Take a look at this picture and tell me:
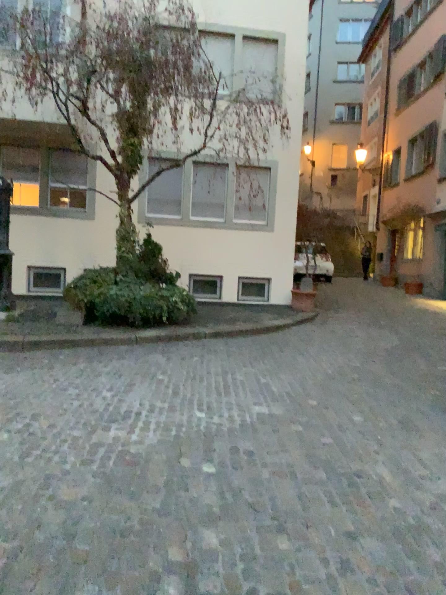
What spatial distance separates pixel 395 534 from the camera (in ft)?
7.75

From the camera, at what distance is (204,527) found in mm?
2305

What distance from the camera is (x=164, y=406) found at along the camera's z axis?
13.0 feet

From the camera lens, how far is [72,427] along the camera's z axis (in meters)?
3.44

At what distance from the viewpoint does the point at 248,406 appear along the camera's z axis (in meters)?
4.07

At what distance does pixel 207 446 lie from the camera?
3271mm

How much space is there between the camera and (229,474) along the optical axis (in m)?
2.87

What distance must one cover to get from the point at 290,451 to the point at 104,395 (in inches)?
65.9

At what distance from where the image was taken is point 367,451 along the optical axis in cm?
336

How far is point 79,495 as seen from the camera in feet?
8.25

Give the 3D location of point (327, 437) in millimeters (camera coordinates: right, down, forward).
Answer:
(766, 1059, 3576)

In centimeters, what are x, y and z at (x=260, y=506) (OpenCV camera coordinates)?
(20, 111, 253)

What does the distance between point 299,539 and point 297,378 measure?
2638 mm

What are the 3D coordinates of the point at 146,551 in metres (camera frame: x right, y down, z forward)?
(-0.32, 1.10, 2.09)

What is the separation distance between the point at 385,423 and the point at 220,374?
1.68 metres

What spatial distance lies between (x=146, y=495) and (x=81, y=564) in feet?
2.00
